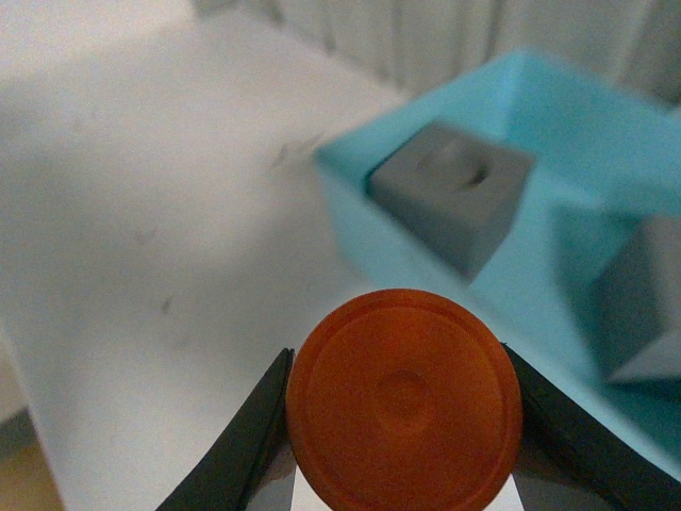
In this image, is pixel (497, 102) over 800 mm away from the camera?
a. Yes
b. No
b
whats closer to the camera pixel (338, 417) or pixel (379, 170)
a. pixel (379, 170)
b. pixel (338, 417)
b
Of the two, pixel (400, 306) and pixel (255, 495), which is closest to the camera?
a. pixel (255, 495)
b. pixel (400, 306)
a
